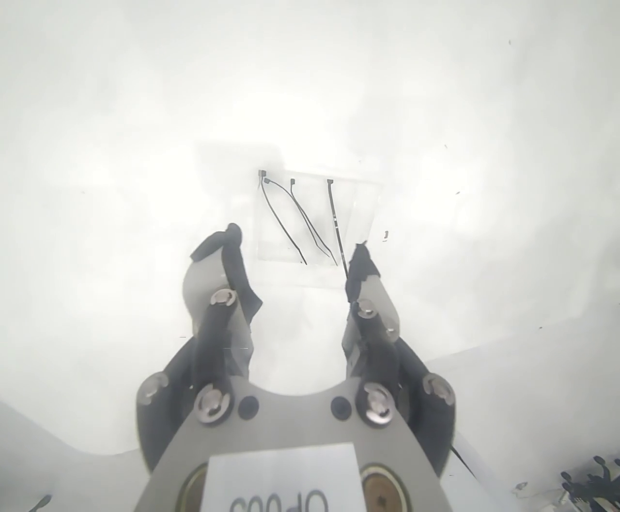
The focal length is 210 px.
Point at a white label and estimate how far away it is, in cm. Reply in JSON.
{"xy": [308, 479], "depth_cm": 4.7}
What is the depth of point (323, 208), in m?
0.203
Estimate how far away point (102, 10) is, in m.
0.140
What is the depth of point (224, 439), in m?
0.054
